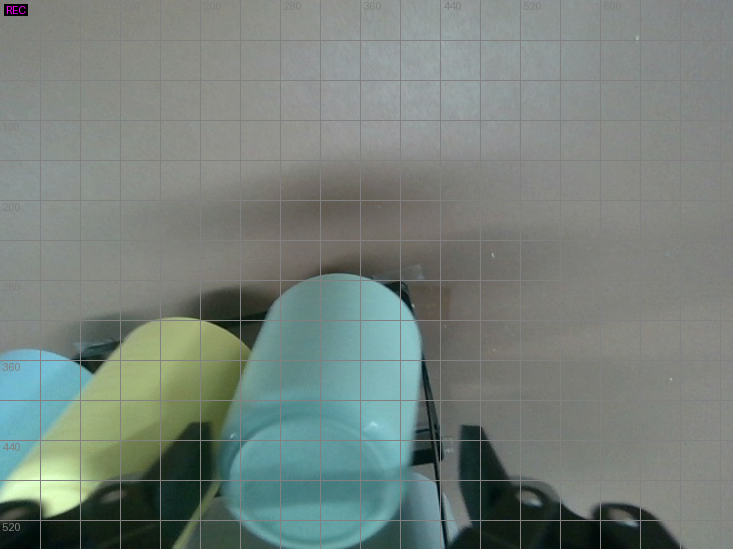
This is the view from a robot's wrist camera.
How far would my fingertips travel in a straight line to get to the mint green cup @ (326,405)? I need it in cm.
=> I estimate 4.2 cm.
